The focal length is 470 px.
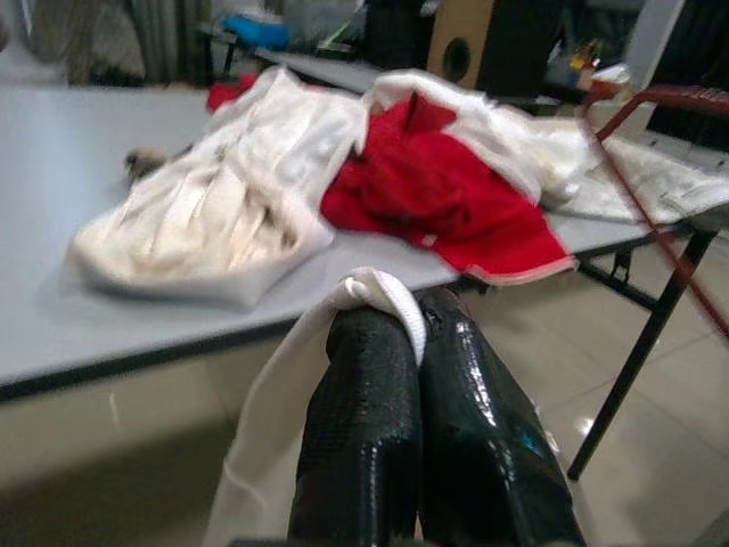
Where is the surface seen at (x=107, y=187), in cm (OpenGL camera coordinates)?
(-24.4, 8.3, -43.4)

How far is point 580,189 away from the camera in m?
0.60

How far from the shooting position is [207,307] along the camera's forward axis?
0.982ft

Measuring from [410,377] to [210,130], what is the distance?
0.50 m

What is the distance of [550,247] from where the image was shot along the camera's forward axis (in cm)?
39.2

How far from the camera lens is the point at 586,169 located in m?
0.63

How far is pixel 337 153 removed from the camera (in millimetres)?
422

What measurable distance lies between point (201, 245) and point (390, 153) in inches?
7.63

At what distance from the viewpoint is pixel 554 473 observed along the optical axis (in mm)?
61

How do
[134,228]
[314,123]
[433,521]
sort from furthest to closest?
[314,123] → [134,228] → [433,521]

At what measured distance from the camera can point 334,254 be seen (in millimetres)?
383

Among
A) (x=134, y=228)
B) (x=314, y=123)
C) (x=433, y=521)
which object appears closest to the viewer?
(x=433, y=521)

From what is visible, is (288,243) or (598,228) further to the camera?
(598,228)

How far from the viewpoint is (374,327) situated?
0.07m

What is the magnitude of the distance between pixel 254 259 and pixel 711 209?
22.33 inches

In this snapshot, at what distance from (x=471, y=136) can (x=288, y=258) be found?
1.008 feet

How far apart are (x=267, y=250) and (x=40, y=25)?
1.40 metres

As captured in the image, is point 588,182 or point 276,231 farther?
point 588,182

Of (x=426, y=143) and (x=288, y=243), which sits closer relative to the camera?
(x=288, y=243)

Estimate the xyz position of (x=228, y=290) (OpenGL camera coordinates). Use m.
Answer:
(-0.092, -0.010, -0.310)

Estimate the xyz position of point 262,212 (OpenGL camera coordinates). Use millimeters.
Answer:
(-81, 49, -359)

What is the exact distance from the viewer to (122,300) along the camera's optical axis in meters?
0.29

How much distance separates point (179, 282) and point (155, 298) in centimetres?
2.0
